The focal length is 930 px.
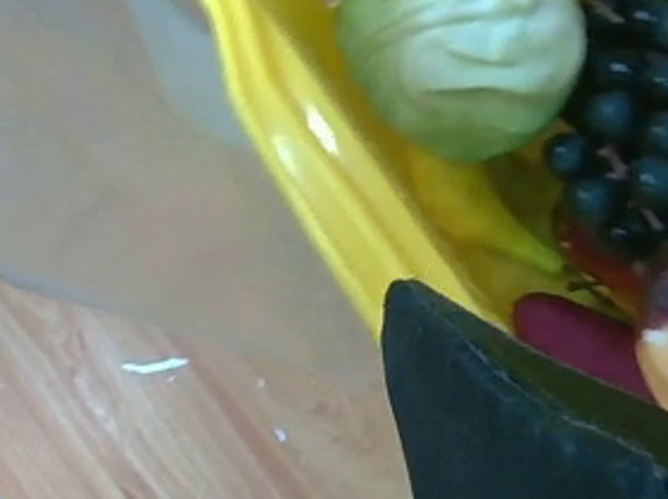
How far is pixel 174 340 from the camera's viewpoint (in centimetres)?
46.9

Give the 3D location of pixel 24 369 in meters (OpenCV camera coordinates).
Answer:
(-0.163, 0.064, 0.476)

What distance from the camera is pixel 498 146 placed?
36.8 cm

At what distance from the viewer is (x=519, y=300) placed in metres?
0.426

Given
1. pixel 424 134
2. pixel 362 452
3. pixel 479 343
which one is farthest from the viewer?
pixel 362 452

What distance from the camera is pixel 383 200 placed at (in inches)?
8.84

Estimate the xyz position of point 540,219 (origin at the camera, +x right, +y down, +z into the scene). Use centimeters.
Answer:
(9.0, -1.4, 43.8)

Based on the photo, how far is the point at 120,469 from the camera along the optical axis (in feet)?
1.516

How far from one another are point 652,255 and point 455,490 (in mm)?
258

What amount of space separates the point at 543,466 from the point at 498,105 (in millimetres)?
264

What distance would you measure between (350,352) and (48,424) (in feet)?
0.526

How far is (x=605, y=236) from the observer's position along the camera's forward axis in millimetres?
362

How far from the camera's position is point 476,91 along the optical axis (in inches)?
13.43

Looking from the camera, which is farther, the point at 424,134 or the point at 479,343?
the point at 424,134

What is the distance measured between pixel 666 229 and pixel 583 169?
34 mm

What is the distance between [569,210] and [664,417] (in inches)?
10.40

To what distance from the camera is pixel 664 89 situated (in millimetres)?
346

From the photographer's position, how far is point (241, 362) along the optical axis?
1.519 feet

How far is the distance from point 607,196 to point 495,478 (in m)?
0.259

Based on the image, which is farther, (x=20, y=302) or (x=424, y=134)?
(x=20, y=302)

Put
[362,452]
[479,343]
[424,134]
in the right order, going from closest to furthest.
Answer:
[479,343]
[424,134]
[362,452]

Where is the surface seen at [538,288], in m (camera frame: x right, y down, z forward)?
(0.089, 0.017, 0.437)
